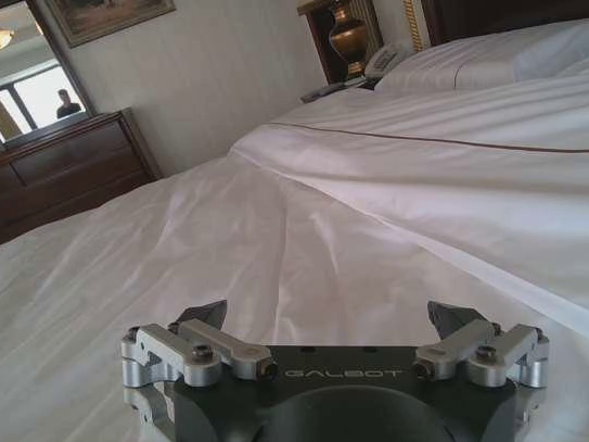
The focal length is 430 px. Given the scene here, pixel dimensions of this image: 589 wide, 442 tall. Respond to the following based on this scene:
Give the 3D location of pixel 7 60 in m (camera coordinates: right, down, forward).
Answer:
(-1.960, -1.098, 2.922)

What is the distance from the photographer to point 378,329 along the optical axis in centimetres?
42.8

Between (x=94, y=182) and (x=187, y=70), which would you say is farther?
(x=187, y=70)

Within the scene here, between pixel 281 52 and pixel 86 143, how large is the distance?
1.626m

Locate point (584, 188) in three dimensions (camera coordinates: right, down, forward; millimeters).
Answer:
(265, -30, 376)

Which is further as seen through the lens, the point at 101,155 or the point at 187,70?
the point at 187,70

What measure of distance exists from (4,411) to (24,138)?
10.202ft

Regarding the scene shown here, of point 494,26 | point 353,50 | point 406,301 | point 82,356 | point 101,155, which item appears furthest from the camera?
point 101,155

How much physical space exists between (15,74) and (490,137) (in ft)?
11.092

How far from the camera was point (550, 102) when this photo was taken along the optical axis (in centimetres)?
51.8

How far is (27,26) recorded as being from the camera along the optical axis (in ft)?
9.482

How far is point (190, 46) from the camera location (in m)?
3.211

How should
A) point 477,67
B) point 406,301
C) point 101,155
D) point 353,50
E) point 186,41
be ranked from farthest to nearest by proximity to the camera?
point 186,41 > point 101,155 > point 353,50 > point 477,67 > point 406,301

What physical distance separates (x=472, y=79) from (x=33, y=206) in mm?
2783

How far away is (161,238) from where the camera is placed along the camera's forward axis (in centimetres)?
91.7

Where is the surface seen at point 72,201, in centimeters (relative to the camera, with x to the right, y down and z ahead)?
(-147.7, -13.1, 286.2)

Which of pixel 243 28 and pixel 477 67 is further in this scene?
pixel 243 28

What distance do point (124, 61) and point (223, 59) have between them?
72.9 cm

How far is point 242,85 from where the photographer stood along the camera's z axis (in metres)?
3.386

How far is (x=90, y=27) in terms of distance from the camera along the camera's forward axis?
300.4 cm

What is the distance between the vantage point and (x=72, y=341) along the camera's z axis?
0.629 metres

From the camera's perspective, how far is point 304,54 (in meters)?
3.436

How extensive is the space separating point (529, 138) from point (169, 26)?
319.7 centimetres
